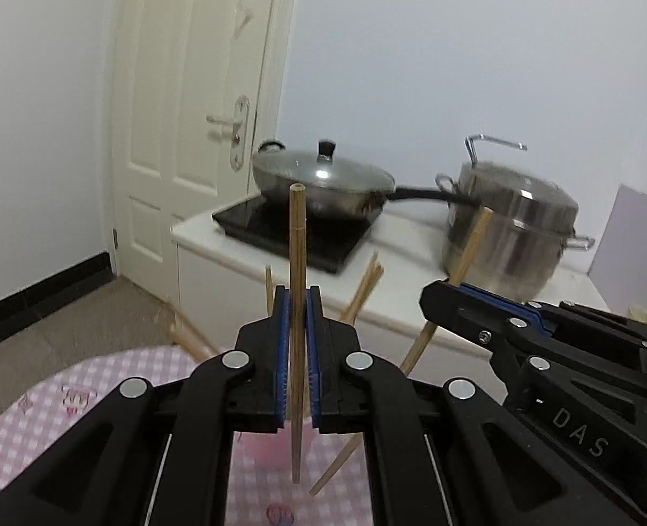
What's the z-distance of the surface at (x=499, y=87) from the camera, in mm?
Somewhere near 676 millimeters.

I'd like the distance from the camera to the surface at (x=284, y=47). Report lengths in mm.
Estimated at 819 millimeters.

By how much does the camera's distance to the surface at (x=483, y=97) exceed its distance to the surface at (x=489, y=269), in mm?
That's about 142 millimeters.

